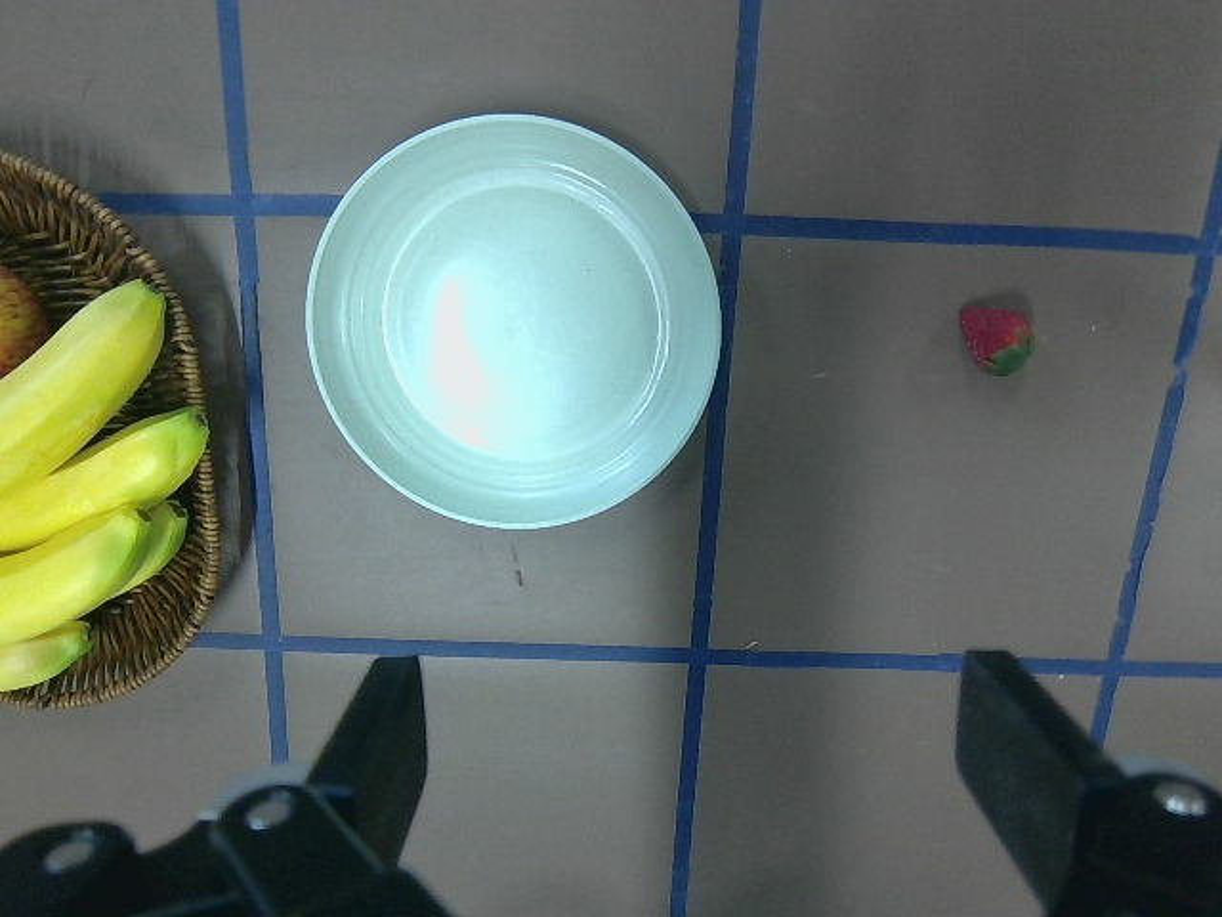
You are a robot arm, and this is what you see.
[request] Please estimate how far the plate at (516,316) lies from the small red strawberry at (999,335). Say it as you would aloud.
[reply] Nine inches.
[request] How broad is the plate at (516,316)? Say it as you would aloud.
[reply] Eight inches.
